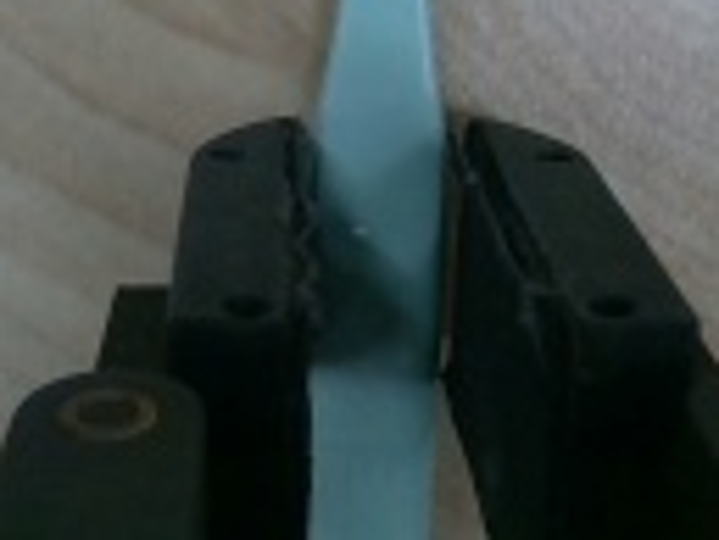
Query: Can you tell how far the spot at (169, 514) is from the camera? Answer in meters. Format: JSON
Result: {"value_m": 0.063}
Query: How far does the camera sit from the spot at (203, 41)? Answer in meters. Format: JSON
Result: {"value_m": 0.104}
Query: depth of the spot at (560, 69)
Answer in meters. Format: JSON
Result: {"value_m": 0.107}
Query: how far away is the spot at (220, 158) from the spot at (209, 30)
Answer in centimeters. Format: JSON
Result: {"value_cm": 1.7}
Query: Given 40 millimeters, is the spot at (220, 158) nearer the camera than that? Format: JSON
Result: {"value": false}
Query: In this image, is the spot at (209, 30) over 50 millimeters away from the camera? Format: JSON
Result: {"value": true}
